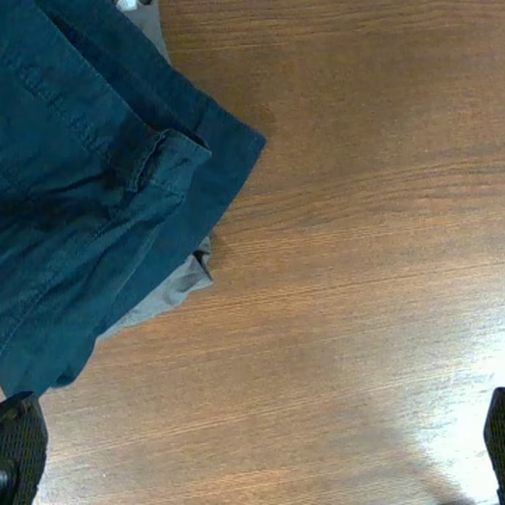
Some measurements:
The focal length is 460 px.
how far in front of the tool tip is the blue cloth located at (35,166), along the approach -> Approx. 22.6 centimeters
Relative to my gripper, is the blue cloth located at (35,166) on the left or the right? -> Left
